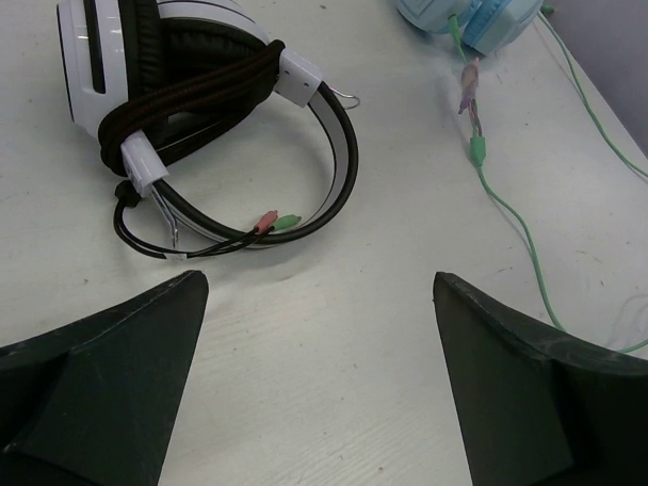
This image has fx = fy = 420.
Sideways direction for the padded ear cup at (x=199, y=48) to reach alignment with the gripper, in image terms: right.
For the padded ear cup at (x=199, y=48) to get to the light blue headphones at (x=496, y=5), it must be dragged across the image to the right.
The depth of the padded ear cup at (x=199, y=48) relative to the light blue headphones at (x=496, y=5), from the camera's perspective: closer.
